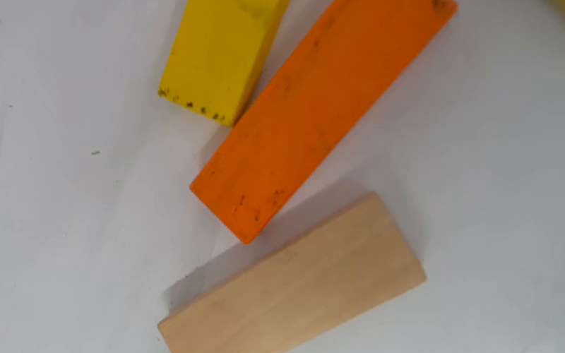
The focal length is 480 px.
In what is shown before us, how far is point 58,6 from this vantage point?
186 mm

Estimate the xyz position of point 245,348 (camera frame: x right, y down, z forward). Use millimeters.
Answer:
(-14, 58, 169)

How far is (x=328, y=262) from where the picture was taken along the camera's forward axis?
0.535 feet

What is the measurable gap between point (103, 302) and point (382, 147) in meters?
0.123

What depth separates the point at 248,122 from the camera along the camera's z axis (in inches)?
6.48

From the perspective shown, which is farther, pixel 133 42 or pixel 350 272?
pixel 133 42

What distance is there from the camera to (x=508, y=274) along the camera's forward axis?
0.171 metres

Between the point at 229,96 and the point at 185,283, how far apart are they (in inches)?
2.79

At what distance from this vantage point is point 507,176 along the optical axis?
17.0cm

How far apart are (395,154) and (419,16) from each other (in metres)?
0.039

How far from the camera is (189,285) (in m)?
0.185

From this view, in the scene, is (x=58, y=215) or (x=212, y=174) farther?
(x=58, y=215)

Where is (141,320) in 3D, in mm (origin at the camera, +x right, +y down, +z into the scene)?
(-59, 56, 187)

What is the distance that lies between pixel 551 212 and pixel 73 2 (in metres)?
0.180

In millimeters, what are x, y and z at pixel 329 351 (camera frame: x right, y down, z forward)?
(16, 60, 179)

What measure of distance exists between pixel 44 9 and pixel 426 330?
7.30 inches

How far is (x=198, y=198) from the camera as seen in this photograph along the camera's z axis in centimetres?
16.8

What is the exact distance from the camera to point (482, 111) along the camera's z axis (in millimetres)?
170

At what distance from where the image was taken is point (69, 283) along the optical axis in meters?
0.191

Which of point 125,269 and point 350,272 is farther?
point 125,269

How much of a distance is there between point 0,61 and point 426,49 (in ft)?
0.546
